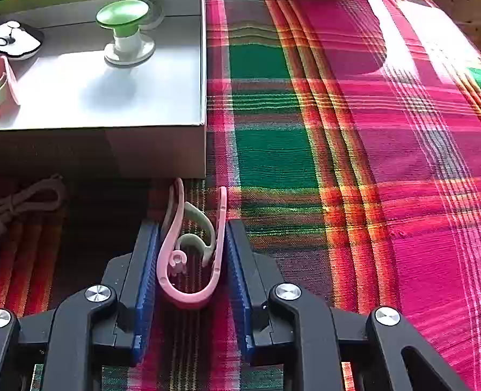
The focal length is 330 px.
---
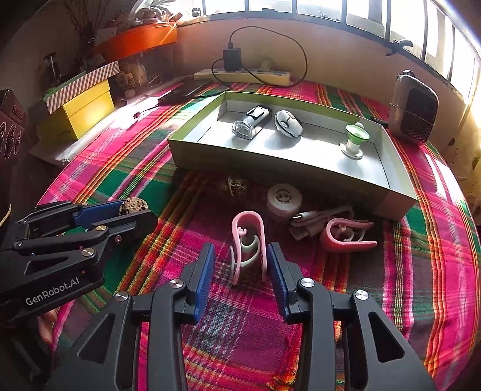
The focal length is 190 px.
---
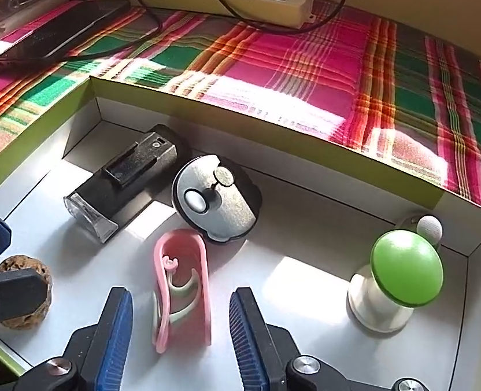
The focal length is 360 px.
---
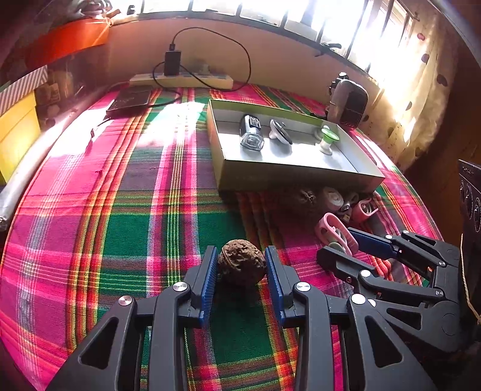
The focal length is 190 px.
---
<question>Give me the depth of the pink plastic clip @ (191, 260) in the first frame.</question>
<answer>about 12.7 cm</answer>
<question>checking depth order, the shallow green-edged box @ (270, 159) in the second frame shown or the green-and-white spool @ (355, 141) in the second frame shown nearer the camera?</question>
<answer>the shallow green-edged box</answer>
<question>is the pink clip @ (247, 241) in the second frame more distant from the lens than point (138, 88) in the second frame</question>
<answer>nope</answer>
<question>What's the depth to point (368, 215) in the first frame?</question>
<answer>about 14.4 cm</answer>
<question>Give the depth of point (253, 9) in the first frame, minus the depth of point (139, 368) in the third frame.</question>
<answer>10.9 cm</answer>
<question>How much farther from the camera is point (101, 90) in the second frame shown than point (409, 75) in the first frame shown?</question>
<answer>9.0 cm</answer>
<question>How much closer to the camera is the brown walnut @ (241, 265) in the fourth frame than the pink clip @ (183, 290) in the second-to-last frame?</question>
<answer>2.8 cm</answer>
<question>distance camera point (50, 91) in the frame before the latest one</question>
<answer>about 24.4 cm</answer>
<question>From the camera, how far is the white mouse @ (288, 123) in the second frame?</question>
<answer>about 20.6 cm</answer>
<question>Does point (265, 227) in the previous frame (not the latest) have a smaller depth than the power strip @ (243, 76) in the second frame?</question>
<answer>yep</answer>
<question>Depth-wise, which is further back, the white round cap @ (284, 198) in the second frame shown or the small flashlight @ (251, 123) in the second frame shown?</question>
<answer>the small flashlight</answer>
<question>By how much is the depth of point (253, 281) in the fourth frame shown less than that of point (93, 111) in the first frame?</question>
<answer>5.4 cm</answer>
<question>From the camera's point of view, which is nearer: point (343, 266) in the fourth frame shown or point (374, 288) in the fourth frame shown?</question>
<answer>point (374, 288) in the fourth frame shown</answer>
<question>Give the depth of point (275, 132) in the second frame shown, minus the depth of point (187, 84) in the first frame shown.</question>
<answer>4.5 cm</answer>
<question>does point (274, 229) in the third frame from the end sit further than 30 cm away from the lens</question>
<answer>nope</answer>
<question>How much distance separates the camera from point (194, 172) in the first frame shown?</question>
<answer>about 14.2 cm</answer>
